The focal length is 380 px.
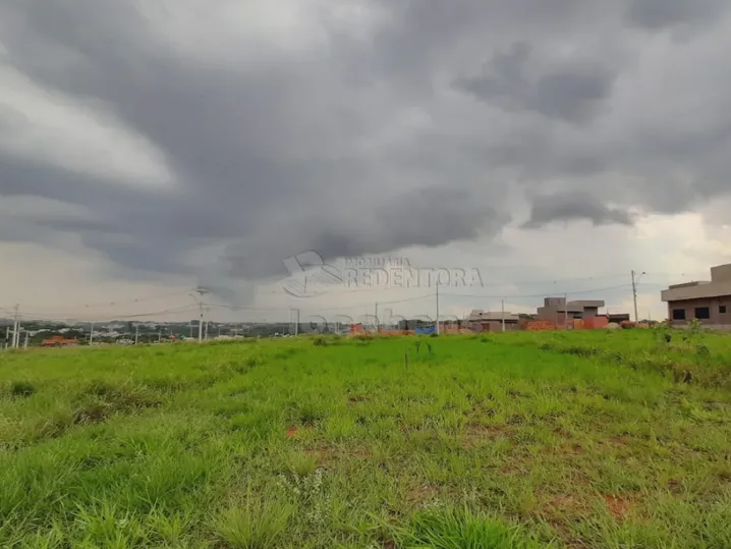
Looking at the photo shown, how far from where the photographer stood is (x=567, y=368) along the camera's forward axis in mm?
6540

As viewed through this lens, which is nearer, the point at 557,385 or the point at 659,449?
the point at 659,449

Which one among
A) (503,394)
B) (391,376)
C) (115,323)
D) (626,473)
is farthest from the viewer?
(115,323)

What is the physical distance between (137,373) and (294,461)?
6.02 metres

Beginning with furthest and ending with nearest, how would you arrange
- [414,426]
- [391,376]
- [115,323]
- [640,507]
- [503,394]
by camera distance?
[115,323] > [391,376] > [503,394] > [414,426] > [640,507]

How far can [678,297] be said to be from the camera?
31.8m

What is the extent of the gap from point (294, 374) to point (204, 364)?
303 centimetres

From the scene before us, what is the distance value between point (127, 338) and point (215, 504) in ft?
124

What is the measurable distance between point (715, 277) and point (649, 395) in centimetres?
3715

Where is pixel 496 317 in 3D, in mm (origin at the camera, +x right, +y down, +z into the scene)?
(17846, 6079, 49947)

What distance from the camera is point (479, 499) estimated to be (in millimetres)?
2244

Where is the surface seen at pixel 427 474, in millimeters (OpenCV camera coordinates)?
(450, 1450, 2627)

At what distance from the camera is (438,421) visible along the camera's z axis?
387 cm

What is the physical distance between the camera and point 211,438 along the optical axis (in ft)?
11.1

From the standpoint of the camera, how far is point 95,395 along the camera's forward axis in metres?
5.13

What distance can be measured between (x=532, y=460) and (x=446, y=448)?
688mm

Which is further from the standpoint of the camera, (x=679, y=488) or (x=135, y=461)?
(x=135, y=461)

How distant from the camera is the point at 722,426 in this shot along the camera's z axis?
3.53m

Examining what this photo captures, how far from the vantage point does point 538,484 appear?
2.43 m

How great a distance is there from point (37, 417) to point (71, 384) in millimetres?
1705

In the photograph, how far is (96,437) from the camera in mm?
3696

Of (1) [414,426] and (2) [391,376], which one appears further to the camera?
(2) [391,376]

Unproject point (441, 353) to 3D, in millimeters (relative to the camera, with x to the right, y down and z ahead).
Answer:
(2124, 2253, 10226)
